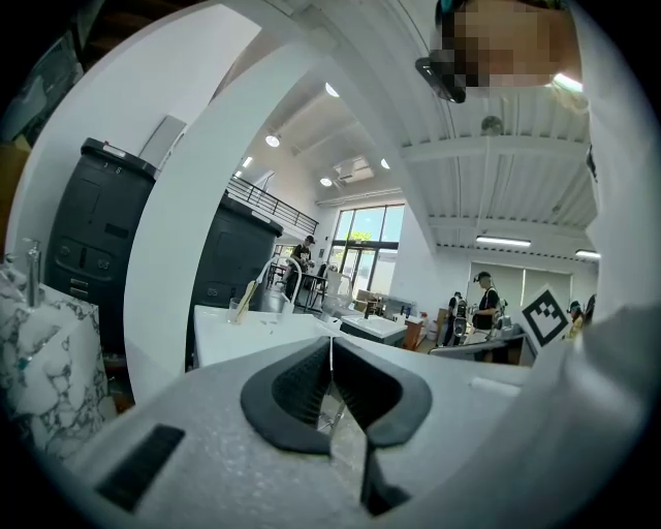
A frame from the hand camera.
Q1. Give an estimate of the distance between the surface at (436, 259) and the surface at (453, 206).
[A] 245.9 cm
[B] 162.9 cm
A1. A

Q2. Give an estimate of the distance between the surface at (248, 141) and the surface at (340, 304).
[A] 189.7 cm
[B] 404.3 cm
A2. A

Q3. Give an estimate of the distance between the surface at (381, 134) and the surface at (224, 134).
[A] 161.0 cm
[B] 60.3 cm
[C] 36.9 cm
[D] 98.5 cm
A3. A

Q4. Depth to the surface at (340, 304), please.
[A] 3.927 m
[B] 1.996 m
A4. B

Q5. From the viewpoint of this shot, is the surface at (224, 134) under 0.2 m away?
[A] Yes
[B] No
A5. B

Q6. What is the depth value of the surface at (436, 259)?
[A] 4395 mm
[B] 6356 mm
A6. A

